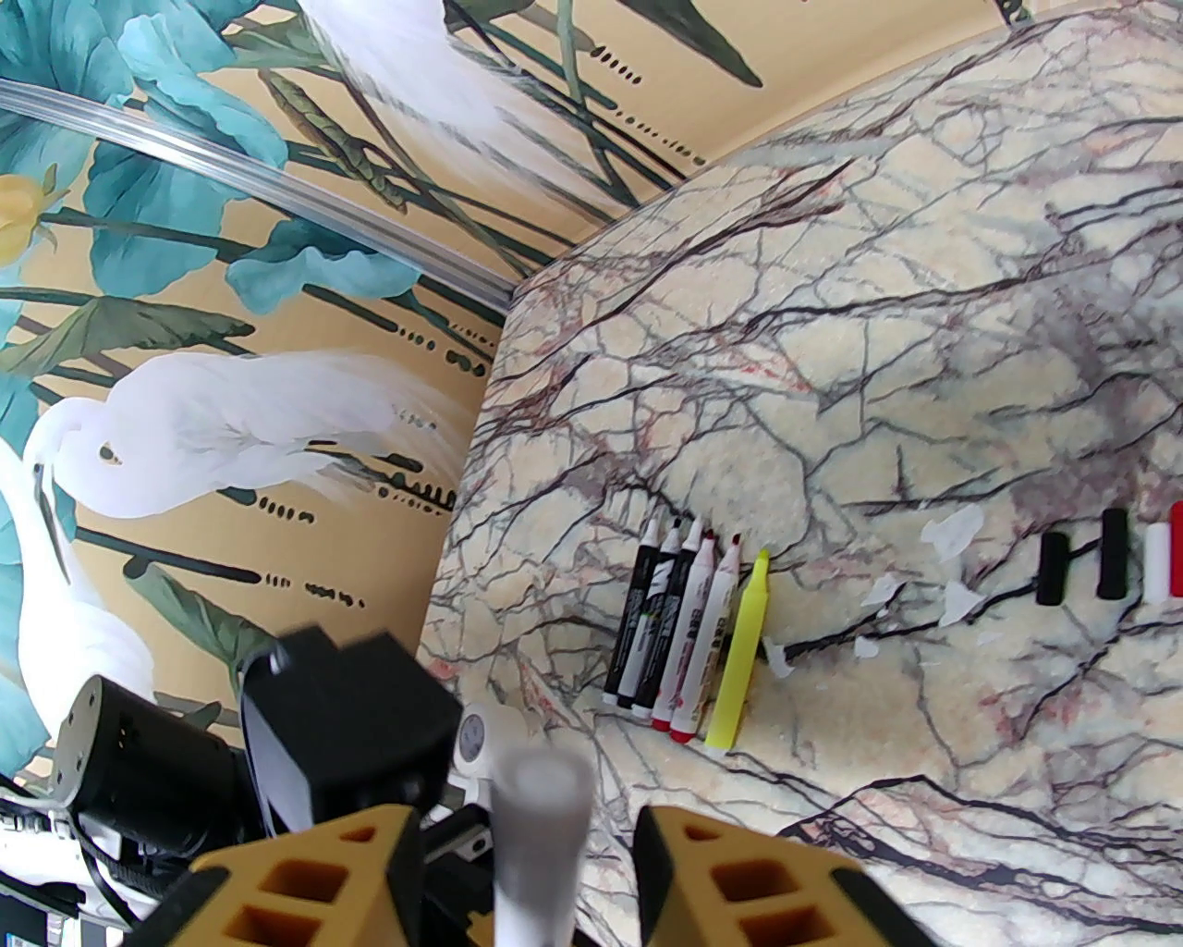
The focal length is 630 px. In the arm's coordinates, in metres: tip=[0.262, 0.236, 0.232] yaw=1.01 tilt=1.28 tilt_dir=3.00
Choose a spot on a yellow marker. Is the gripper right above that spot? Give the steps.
Yellow marker: pixel (753, 603)
Going straight down, the gripper lands at: (959, 757)
Error right in the picture: about -0.100 m
Error up in the picture: about 0.116 m
Picture right, in the arm's axes = (cos(yaw), sin(yaw)) = (cos(1.01), sin(1.01)) = (0.532, 0.847)
Picture up, in the arm's axes = (-sin(yaw), cos(yaw)) = (-0.847, 0.532)
Move = error right * picture right + error up * picture up = -0.100 * (0.532, 0.847) + 0.116 * (-0.847, 0.532) = (-0.151, -0.023) m
Target = tip + move = (0.262, 0.236) + (-0.151, -0.023) = (0.111, 0.213) m
Length of the move = sqrt((-0.151)^2 + (-0.023)^2) = 0.153 m
Lined up (within 0.02 m)? 0.153 >= 0.02, so no
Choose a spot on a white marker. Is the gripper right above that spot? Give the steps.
White marker: pixel (696, 682)
Going straight down, the gripper lands at: (959, 757)
Error right in the picture: about -0.146 m
Error up in the picture: about 0.082 m
Picture right, in the arm's axes = (cos(yaw), sin(yaw)) = (cos(1.01), sin(1.01)) = (0.532, 0.847)
Picture up, in the arm's axes = (-sin(yaw), cos(yaw)) = (-0.847, 0.532)
Move = error right * picture right + error up * picture up = -0.146 * (0.532, 0.847) + 0.082 * (-0.847, 0.532) = (-0.147, -0.080) m
Target = tip + move = (0.262, 0.236) + (-0.147, -0.080) = (0.115, 0.156) m
Length of the move = sqrt((-0.147)^2 + (-0.080)^2) = 0.167 m
Lined up (within 0.02 m)? 0.167 >= 0.02, so no
